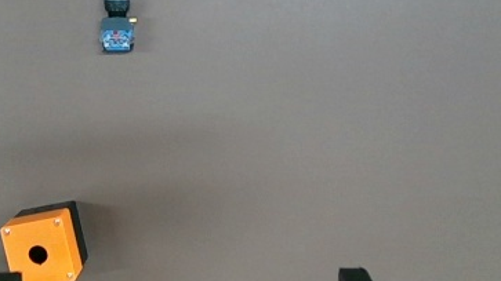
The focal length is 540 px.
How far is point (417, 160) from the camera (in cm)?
65.9
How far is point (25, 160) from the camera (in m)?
0.659
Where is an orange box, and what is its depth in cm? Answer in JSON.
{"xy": [43, 241], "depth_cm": 60.2}
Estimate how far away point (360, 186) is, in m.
0.662
